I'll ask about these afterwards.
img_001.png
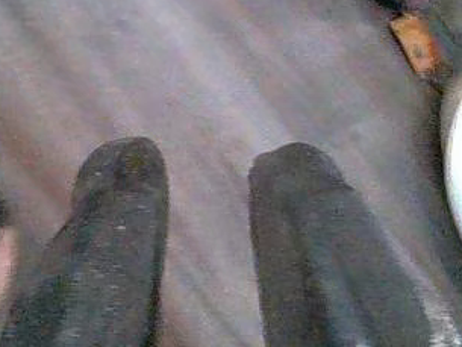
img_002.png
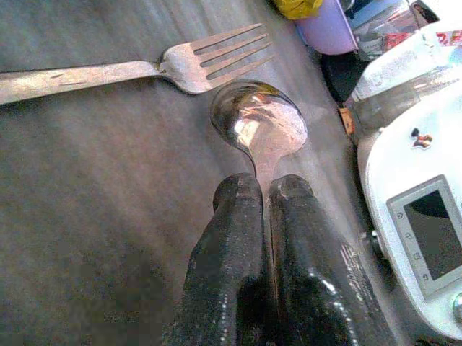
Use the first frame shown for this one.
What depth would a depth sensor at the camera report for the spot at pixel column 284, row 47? 31.3 centimetres
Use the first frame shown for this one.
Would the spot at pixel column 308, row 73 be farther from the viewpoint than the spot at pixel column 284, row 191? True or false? true
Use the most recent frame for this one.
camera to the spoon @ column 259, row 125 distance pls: 13.1 centimetres
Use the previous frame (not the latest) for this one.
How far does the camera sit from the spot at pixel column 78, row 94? 17.7 centimetres
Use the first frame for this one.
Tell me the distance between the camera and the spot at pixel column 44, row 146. 15.8 centimetres
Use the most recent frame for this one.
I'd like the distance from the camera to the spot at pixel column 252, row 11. 24.7 centimetres
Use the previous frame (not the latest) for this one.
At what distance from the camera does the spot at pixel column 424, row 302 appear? 6.5 centimetres
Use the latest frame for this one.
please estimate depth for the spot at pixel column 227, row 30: 18.1 centimetres
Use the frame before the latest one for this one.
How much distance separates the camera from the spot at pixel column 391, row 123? 38.7 centimetres
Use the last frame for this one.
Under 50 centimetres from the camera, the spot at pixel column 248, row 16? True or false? true
